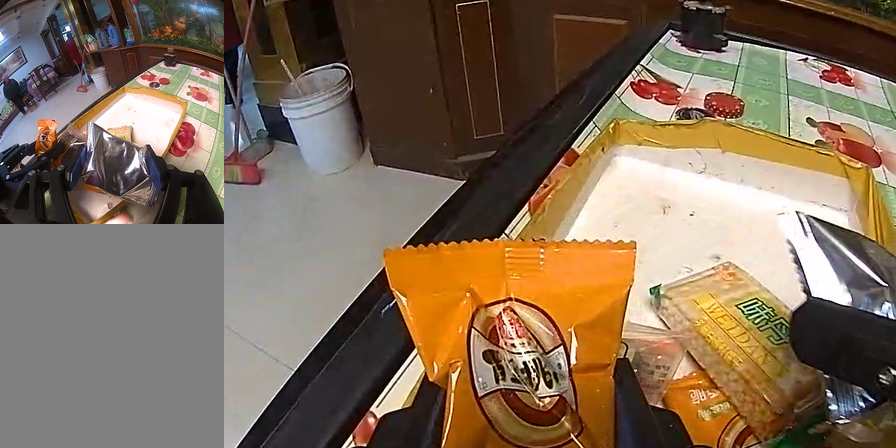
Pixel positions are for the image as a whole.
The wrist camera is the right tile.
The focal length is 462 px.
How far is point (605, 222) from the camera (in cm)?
27.0
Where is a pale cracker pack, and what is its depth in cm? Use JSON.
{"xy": [738, 338], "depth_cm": 17.0}
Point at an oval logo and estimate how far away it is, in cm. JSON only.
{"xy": [524, 358], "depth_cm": 10.3}
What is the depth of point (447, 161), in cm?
158.4
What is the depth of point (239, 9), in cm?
159.4
